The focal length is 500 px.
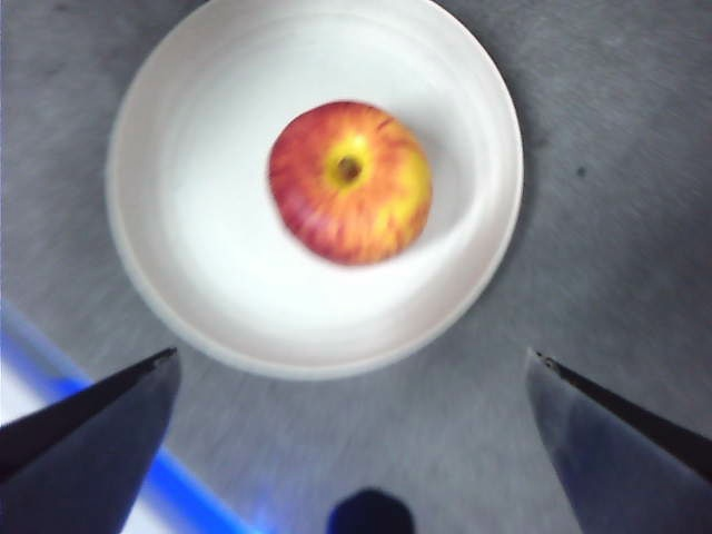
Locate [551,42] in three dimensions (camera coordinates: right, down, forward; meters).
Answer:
(0.096, -0.115, 0.259)

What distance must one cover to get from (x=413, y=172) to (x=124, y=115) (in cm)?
15.3

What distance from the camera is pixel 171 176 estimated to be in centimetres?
26.6

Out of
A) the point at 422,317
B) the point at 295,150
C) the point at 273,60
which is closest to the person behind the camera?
the point at 295,150

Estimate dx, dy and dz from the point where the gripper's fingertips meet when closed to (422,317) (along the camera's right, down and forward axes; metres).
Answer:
(0.028, 0.000, 0.111)

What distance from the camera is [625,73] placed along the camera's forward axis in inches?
10.02

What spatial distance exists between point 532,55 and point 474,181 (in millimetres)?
73

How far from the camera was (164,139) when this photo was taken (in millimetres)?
264

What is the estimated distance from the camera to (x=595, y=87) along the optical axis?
10.08 inches

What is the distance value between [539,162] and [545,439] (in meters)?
0.189

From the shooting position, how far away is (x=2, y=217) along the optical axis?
281 mm

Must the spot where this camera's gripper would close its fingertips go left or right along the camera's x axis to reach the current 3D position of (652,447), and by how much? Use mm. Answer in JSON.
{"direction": "right", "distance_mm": 40}

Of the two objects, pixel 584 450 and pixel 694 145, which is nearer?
pixel 584 450

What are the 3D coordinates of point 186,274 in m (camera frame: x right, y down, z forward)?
(-0.093, 0.005, 0.262)

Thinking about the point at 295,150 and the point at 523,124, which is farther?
the point at 523,124

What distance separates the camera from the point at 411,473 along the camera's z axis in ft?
0.838

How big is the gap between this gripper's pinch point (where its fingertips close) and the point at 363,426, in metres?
0.138

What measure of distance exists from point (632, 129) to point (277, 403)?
22.9 centimetres

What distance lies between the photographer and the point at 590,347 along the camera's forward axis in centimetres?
25.0

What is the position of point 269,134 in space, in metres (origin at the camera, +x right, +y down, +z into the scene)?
(-0.051, -0.070, 0.268)

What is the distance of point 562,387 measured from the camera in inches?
3.85

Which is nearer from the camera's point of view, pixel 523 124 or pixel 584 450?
pixel 584 450

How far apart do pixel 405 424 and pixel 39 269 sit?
21.6cm

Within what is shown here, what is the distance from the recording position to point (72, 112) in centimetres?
28.1

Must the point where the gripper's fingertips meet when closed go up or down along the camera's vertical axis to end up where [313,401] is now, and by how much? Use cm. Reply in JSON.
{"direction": "down", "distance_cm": 4.5}

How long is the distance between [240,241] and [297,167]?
8.2 cm

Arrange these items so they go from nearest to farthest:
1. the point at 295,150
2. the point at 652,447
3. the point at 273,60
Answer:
the point at 652,447, the point at 295,150, the point at 273,60
